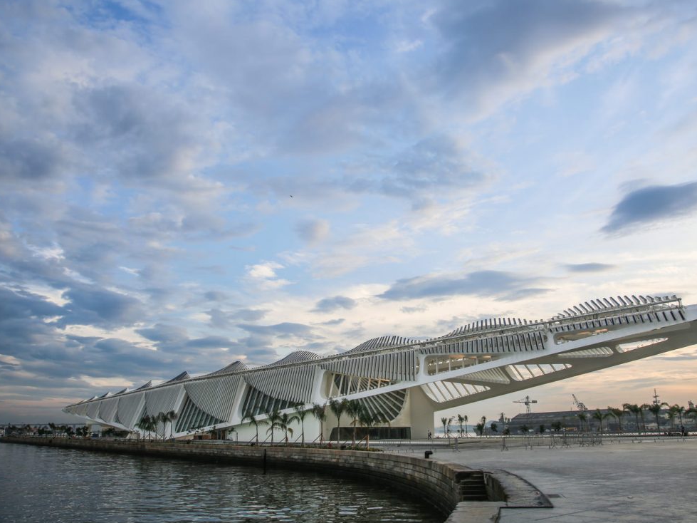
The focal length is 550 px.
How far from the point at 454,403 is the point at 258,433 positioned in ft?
69.8

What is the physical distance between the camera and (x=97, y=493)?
1097 inches

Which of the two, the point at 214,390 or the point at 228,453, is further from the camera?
the point at 214,390

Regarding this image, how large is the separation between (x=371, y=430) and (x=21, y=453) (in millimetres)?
45687

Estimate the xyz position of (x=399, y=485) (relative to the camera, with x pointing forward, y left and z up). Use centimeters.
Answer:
(2571, -237, -1048)

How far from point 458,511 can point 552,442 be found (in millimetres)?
30951

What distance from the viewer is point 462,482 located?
16107 millimetres

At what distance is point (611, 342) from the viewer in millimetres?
43211

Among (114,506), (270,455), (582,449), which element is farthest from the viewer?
(270,455)

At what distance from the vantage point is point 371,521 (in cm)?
1798

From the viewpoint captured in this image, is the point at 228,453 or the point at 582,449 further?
the point at 228,453

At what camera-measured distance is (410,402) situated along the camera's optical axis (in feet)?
202

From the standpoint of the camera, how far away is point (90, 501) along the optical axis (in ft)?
81.5

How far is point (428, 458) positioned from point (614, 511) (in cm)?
1473

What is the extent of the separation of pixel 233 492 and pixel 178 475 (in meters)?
12.1

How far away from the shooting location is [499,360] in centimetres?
4474

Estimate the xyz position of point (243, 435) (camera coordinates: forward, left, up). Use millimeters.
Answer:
(64485, 12148, -20126)

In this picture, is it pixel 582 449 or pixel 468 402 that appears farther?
pixel 468 402

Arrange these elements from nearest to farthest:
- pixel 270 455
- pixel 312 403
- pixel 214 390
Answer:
1. pixel 270 455
2. pixel 312 403
3. pixel 214 390

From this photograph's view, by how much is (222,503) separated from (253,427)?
41277 mm

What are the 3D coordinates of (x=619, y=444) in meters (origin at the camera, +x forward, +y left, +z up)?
(37.30, -18.70, -12.67)

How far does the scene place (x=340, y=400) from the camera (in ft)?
175

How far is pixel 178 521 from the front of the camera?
19.0 meters
